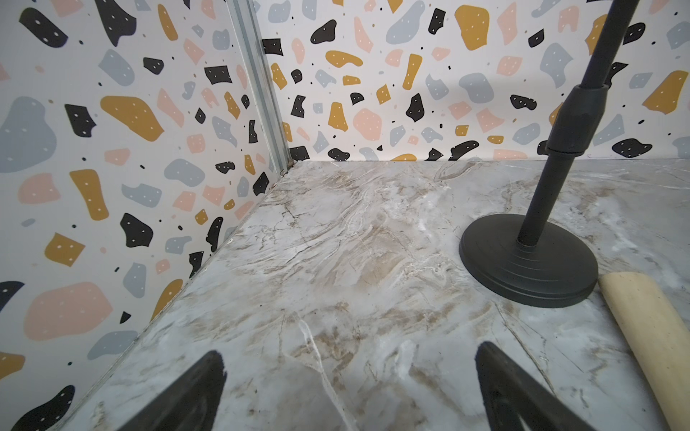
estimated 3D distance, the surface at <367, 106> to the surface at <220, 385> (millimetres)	445
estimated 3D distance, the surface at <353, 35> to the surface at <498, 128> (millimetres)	285
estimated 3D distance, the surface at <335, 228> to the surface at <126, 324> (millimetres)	262
